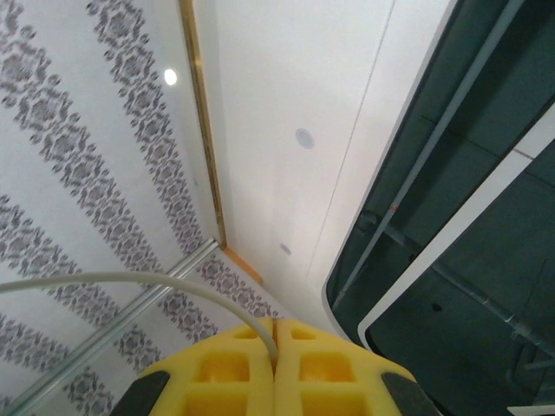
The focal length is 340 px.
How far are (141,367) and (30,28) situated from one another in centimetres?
72.0

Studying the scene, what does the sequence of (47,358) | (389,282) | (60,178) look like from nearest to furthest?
(60,178)
(47,358)
(389,282)

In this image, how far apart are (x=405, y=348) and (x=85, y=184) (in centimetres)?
373.2

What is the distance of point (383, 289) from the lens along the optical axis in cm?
336.8

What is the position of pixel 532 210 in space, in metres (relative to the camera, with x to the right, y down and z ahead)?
(1.614, -0.004, 2.091)

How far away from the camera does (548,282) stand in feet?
7.54

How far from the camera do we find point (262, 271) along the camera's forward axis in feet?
14.87

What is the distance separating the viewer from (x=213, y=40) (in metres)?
2.13

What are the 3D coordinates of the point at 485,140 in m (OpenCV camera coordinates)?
(1.305, -0.428, 2.066)

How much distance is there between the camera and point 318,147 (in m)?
2.10

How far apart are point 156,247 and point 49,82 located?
1.510ft

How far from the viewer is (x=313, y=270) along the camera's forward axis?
3.25 m

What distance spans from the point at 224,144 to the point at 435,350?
2972mm

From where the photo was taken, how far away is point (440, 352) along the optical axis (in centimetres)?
349.6

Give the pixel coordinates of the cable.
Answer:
[131, 279]

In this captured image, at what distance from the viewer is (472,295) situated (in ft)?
7.29

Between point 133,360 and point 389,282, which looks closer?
point 133,360

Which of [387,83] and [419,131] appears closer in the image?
[387,83]
